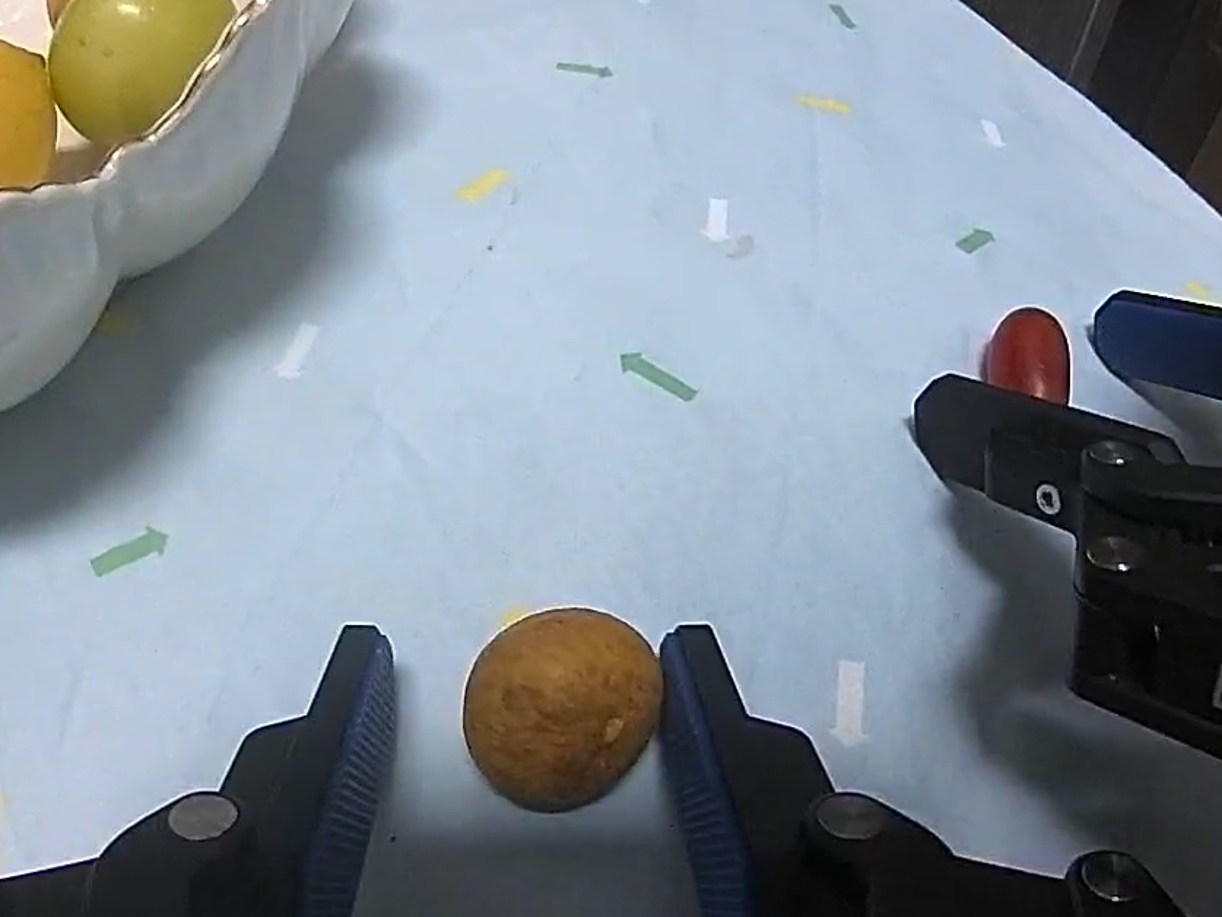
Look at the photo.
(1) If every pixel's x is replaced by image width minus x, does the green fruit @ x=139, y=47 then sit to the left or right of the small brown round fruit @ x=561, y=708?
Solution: Right.
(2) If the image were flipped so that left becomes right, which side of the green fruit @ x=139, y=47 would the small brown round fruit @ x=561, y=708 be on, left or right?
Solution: Left.
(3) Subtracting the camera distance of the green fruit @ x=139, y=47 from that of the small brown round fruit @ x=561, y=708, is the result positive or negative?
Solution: Negative.
